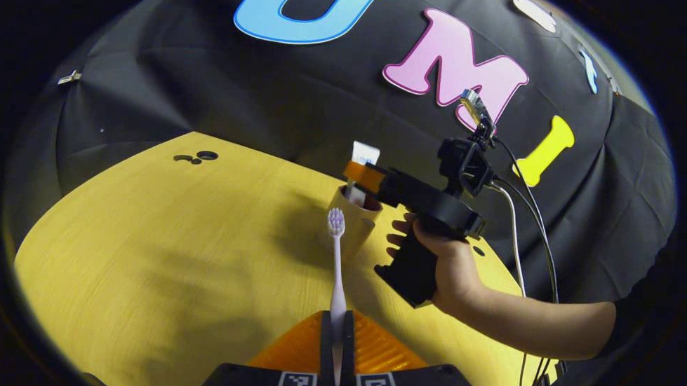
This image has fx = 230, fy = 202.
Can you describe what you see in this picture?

A toothbrush is held in the near gripper over a yellow table, while a person's hand holds another black and orange gripper by a cup, with large colorful letters on a dark cloth behind.

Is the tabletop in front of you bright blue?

No, it's yellow.

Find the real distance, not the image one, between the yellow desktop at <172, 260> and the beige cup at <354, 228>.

23.9 centimetres

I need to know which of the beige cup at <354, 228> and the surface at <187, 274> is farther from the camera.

the beige cup at <354, 228>

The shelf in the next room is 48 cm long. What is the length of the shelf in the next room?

The shelf in the next room is 48 cm long.

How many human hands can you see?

Just one.

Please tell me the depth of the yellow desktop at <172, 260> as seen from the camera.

19.7 centimetres

